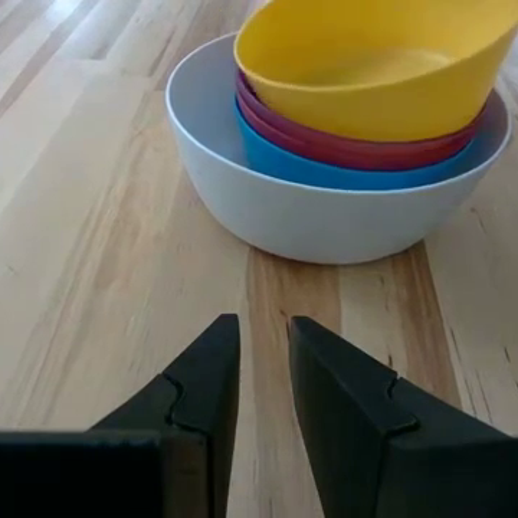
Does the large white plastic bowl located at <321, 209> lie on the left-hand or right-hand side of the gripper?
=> Right, that's it.
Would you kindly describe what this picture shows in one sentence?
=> A black gripper points towards a stack of yellow, red and blue bowls nested inside a larger white bowl on a light wooden surface.
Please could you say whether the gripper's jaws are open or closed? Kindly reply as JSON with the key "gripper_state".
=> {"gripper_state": "open"}
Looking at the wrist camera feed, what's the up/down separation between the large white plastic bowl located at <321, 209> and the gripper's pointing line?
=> Offset is 0.014 m up.
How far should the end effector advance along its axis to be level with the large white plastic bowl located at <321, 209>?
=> 0.079 m.
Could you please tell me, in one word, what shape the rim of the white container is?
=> Round
